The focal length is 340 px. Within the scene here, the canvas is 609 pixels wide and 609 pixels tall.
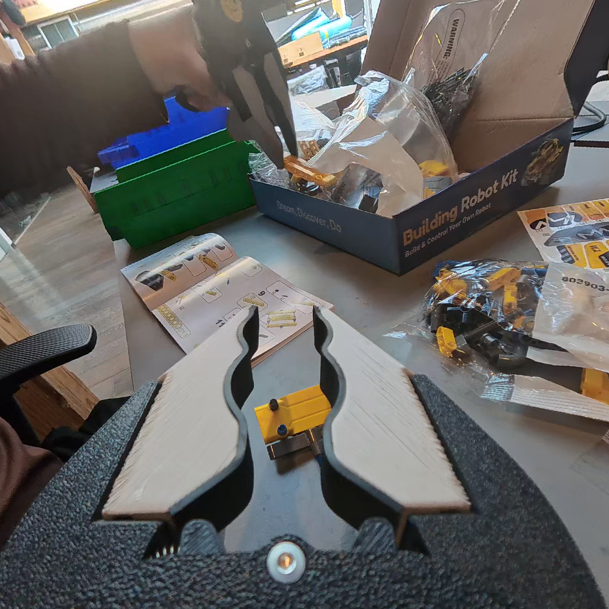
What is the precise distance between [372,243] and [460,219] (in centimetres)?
8.2

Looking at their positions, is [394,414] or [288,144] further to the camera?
[288,144]

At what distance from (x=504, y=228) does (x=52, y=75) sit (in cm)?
48.4

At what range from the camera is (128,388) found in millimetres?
1389

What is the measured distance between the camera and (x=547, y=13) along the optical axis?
1.320 feet

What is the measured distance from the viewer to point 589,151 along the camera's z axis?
44.5cm

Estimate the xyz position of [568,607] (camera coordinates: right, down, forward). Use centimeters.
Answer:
(3.9, 4.5, 4.7)

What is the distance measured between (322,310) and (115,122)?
0.412m

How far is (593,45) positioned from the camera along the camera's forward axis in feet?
1.125

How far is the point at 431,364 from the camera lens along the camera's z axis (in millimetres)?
230

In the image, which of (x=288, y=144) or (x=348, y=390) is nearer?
(x=348, y=390)

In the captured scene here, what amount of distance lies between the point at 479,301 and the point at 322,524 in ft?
0.557

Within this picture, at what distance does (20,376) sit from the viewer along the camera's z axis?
0.412 metres

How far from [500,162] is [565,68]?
0.312ft

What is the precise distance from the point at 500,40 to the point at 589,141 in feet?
0.538

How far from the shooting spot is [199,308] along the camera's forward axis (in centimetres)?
35.2

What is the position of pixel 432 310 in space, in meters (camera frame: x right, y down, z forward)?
(0.090, 0.007, 0.248)

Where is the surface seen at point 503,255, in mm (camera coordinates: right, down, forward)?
(173, -39, 315)

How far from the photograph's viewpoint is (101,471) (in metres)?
0.064

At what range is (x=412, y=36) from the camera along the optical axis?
0.563m
